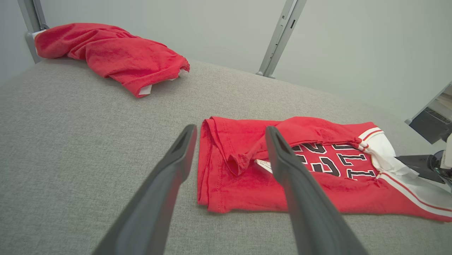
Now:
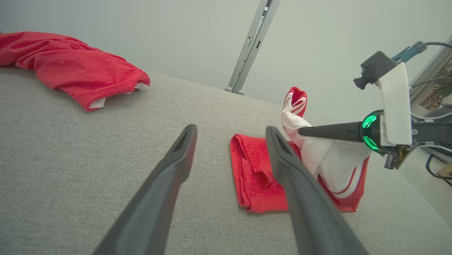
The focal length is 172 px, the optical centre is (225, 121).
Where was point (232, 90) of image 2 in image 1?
[263, 74]
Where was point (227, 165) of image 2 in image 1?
hidden
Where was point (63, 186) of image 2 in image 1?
[124, 167]
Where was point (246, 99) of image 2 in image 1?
[282, 84]
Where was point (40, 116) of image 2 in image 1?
[96, 103]
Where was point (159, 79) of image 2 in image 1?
[196, 65]
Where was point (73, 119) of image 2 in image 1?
[125, 106]
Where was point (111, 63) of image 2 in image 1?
[155, 50]
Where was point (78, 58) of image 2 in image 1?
[125, 46]
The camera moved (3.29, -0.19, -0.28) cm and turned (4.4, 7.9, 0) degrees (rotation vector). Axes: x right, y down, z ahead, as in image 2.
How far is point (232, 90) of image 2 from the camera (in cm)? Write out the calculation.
In image 1: (263, 74)
Lens distortion: small
Without the rotation = (263, 74) rotated by (-4.4, -7.9, 0) degrees = (238, 89)
Shift in x = 238 − 232 = 6 px, too small to triangulate
Depth ≈ 94.3 cm
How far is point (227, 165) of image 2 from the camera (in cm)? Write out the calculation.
In image 1: hidden, so can't triangulate
Depth ≈ 27.8 cm
